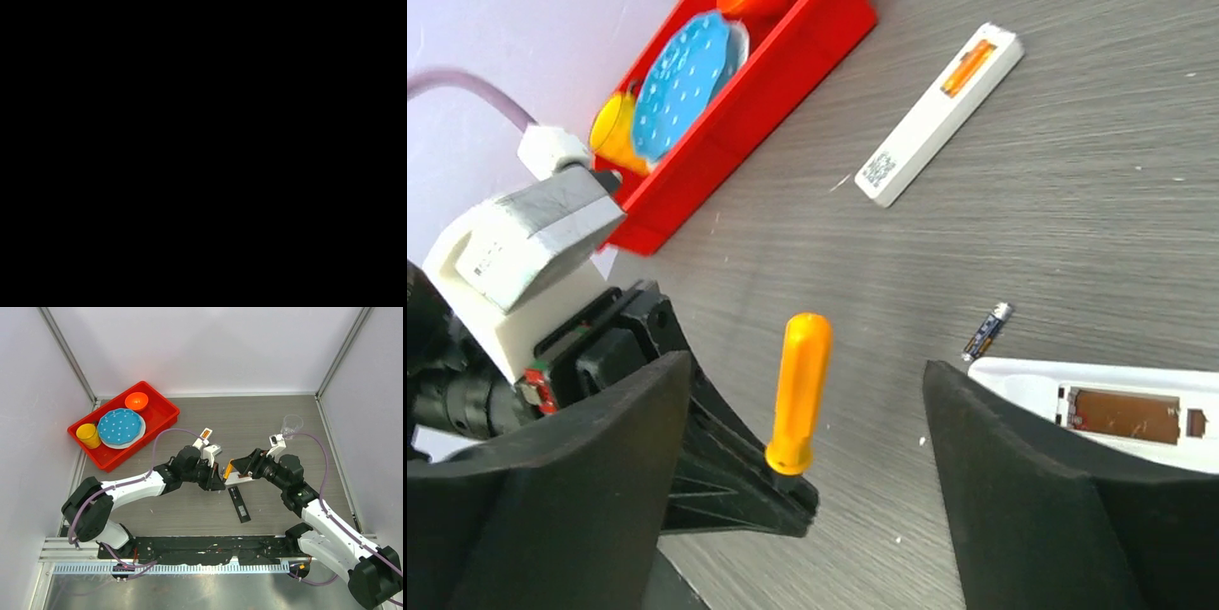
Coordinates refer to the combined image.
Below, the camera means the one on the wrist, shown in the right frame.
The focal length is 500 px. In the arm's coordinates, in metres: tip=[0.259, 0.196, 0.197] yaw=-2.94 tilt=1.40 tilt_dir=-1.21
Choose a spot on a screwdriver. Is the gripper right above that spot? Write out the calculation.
Screwdriver: at (798, 393)
Where the gripper would land: (1032, 450)
Error right in the picture ≈ -0.022 m
Error up in the picture ≈ 0.000 m
Picture right, in the arm's axes = (cos(yaw), sin(yaw)) = (cos(-2.94), sin(-2.94)) = (-0.980, -0.200)
Picture up, in the arm's axes = (-sin(yaw), cos(yaw)) = (0.200, -0.980)
Move = error right × picture right + error up × picture up = -0.022 × (-0.980, -0.200) + 0.000 × (0.200, -0.980) = (0.022, 0.004) m
Target = tip + move = (0.259, 0.196) + (0.022, 0.004) = (0.281, 0.200) m
Length of the move = √(0.022² + 0.004²) = 0.022 m
Lined up (within 0.02 m)? 0.022 ≥ 0.02, so no
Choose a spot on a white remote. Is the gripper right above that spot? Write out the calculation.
White remote: at (1117, 407)
Where the gripper would land: (1032, 450)
Error right in the picture ≈ 0.049 m
Error up in the picture ≈ 0.011 m
Picture right, in the arm's axes = (cos(yaw), sin(yaw)) = (cos(-2.94), sin(-2.94)) = (-0.980, -0.200)
Picture up, in the arm's axes = (-sin(yaw), cos(yaw)) = (0.200, -0.980)
Move = error right × picture right + error up × picture up = 0.049 × (-0.980, -0.200) + 0.011 × (0.200, -0.980) = (-0.046, -0.021) m
Target = tip + move = (0.259, 0.196) + (-0.046, -0.021) = (0.213, 0.175) m
Length of the move = √((-0.046)² + (-0.021)²) = 0.051 m
Lined up (within 0.02 m)? 0.051 ≥ 0.02, so no
